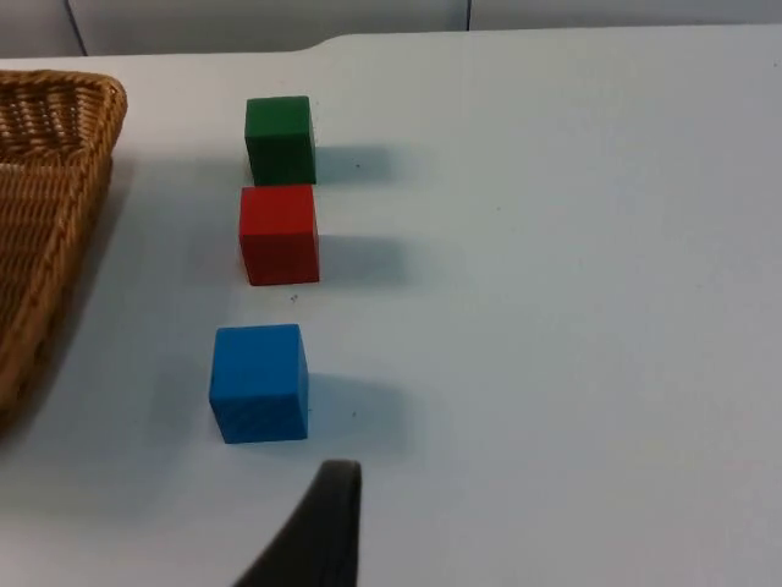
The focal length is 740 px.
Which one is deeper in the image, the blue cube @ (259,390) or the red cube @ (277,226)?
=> red cube
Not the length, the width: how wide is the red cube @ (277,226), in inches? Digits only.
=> 2.0
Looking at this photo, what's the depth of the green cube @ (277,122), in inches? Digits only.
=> 23.0
